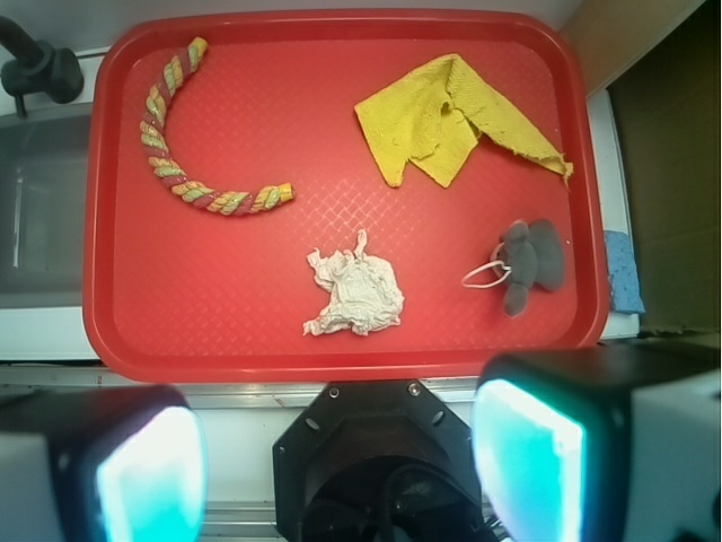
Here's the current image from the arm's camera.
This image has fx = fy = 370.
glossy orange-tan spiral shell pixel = not in this picture
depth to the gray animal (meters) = 0.26
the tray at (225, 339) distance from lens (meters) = 0.29
